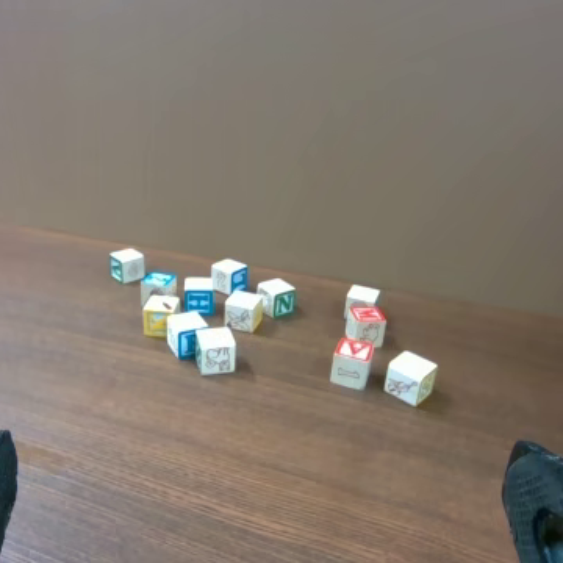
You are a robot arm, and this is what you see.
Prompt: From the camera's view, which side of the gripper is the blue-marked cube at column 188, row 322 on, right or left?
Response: left

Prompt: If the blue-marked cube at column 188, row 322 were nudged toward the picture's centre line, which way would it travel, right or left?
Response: right

